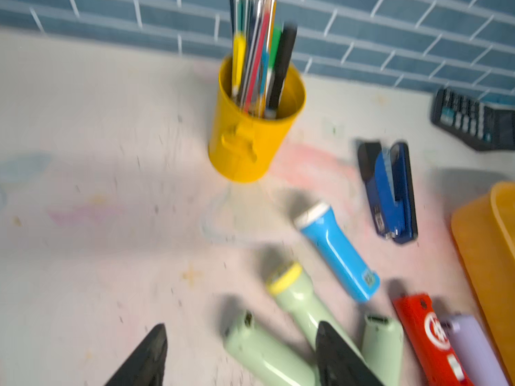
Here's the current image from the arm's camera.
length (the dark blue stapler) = 13 cm
